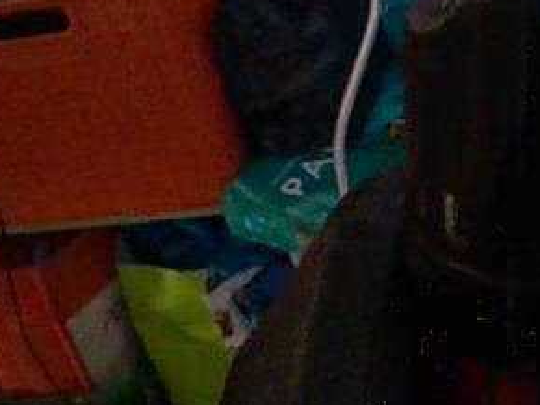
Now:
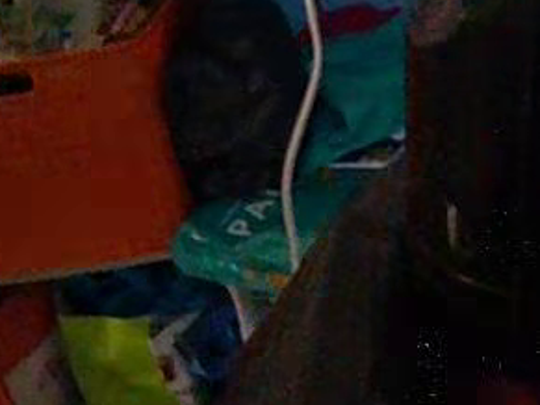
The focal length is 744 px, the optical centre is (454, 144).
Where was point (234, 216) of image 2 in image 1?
[289, 174]
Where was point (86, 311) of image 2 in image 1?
[145, 260]
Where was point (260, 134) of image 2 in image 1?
[319, 84]
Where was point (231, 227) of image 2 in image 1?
[284, 186]
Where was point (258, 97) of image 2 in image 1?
[317, 42]
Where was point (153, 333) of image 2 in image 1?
[209, 287]
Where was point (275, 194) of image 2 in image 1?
[332, 152]
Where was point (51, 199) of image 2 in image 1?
[97, 146]
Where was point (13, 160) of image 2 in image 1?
[57, 103]
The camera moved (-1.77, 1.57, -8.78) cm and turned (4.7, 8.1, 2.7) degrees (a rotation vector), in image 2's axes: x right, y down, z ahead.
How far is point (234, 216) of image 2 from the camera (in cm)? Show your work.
Same point in image 1: (289, 174)
Lens distortion: small
Without the rotation = (289, 174) rotated by (-4.7, -8.1, -2.7) degrees = (176, 249)
Shift in x = 176 − 234 = -58 px
Pixels from centre = 176 − 454 = -278 px
Depth = (focal length × move right − pixels from centre × move ahead) / shift = (744 × (-1.77) − (-278) × (-8.78)) / (-58) = (-1316.88 − 2440.84) / (-58) = -3757.72 / (-58) = 64.8 cm
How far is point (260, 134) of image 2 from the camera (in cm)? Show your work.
Same point in image 1: (319, 84)
Lens distortion: small
Without the rotation = (319, 84) rotated by (-4.7, -8.1, -2.7) degrees = (206, 153)
Shift in x = 206 − 260 = -54 px
Pixels from centre = 206 − 454 = -248 px
Depth = (focal length × move right − pixels from centre × move ahead) / shift = (744 × (-1.77) − (-248) × (-8.78)) / (-54) = (-1316.88 − 2177.44) / (-54) = -3494.32 / (-54) = 64.7 cm
